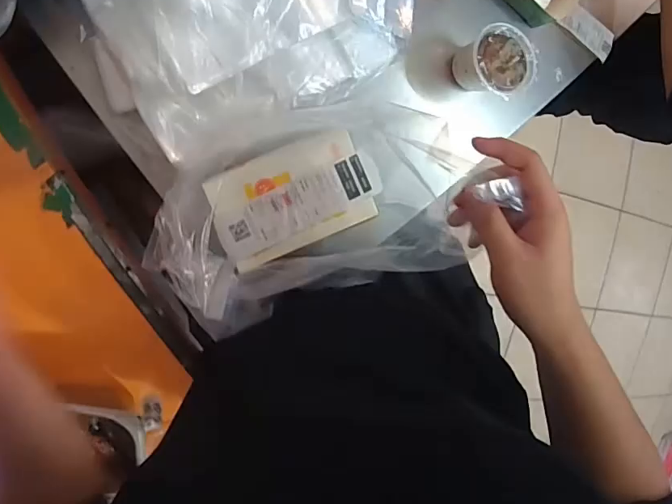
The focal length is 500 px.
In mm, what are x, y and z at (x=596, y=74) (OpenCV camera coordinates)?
(544, -346, 872)

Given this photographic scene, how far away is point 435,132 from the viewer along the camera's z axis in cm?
61.8

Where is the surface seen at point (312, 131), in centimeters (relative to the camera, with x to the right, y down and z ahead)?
(-2.6, -13.9, 56.7)

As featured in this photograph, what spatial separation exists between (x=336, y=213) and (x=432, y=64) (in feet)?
0.810

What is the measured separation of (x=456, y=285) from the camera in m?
0.538

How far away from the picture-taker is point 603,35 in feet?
2.213

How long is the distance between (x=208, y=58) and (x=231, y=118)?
0.242ft

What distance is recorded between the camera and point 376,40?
1.872 feet

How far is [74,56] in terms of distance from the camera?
51.9cm

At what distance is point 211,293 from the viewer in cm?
36.5

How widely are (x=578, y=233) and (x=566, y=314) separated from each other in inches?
64.16

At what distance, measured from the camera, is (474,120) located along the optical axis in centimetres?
63.9

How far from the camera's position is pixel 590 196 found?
1726mm

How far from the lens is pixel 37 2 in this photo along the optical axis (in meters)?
0.492

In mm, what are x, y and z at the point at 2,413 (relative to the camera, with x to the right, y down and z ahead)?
(-164, 86, 200)
